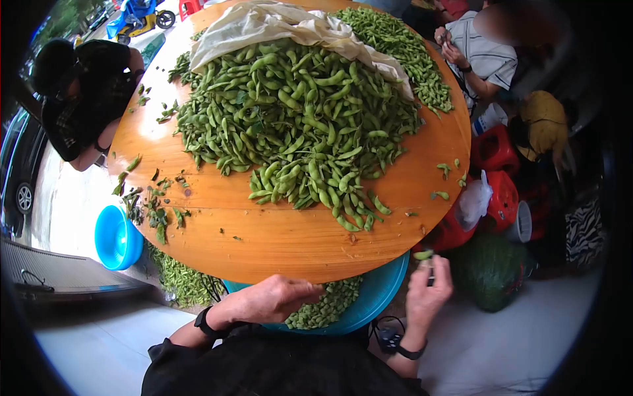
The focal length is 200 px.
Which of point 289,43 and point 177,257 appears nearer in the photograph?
point 289,43

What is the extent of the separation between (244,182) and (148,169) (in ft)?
0.824

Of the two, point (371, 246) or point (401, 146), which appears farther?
point (401, 146)

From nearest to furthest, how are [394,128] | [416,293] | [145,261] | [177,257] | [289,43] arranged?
[416,293] < [289,43] < [177,257] < [394,128] < [145,261]

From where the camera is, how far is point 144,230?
32.0cm

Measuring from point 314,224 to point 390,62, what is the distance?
0.444m

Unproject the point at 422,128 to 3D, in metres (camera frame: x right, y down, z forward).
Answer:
(0.292, -0.147, 0.430)

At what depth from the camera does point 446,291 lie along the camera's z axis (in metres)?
0.217

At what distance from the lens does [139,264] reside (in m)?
0.879

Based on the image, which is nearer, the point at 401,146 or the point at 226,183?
the point at 226,183

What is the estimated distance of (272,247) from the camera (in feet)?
1.098

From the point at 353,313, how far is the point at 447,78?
801 mm

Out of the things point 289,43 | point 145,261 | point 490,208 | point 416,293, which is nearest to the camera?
point 416,293

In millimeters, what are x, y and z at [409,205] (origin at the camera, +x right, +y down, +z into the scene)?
(208, 38, 371)

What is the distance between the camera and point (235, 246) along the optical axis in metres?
0.331

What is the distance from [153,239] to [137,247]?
89.1cm

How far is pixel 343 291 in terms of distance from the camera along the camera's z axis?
42.9cm

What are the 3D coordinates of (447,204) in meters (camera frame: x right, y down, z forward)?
(0.322, 0.040, 0.377)

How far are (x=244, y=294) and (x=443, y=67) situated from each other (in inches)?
35.96

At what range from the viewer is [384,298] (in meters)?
0.351

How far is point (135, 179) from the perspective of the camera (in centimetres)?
35.0

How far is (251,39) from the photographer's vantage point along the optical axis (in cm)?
25.0

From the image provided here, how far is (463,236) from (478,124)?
4.653ft
